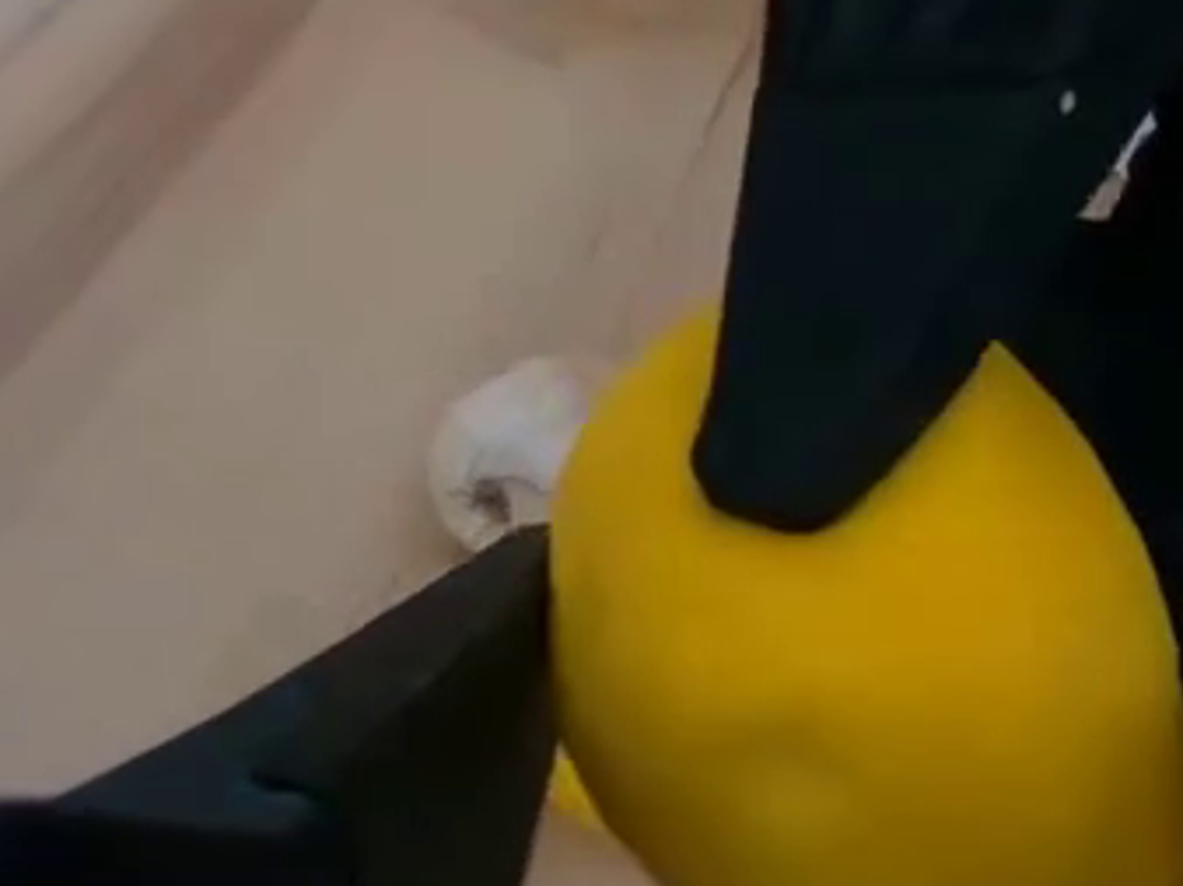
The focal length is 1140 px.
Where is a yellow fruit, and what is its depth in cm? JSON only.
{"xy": [876, 726], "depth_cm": 7.2}
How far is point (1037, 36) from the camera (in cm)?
7.9
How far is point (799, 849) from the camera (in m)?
0.074
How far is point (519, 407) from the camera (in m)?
0.236
